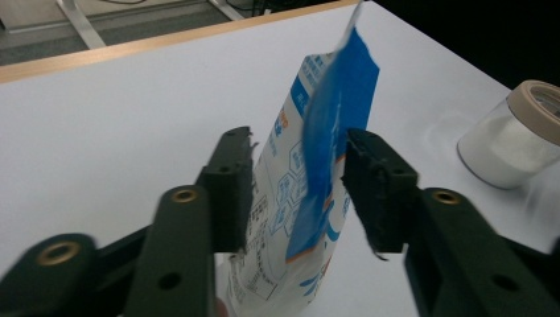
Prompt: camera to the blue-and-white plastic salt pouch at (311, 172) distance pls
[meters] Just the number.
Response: 0.099

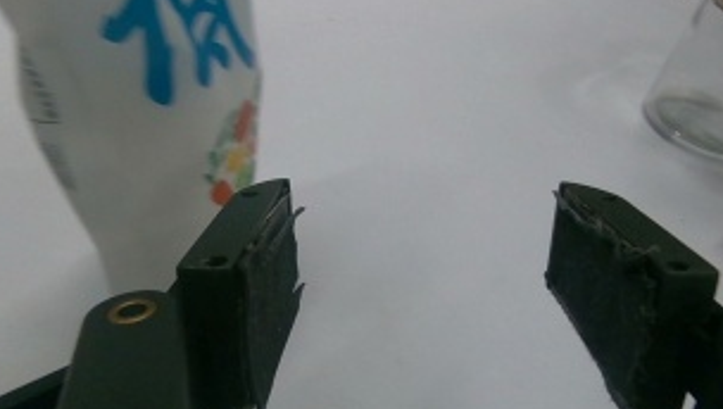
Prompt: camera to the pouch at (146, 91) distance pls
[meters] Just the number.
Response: 0.124

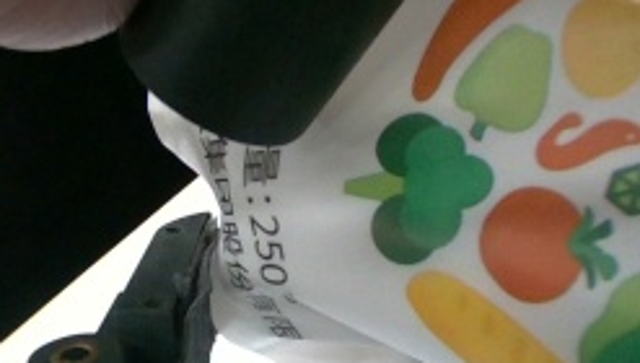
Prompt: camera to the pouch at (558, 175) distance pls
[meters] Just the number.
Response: 0.065

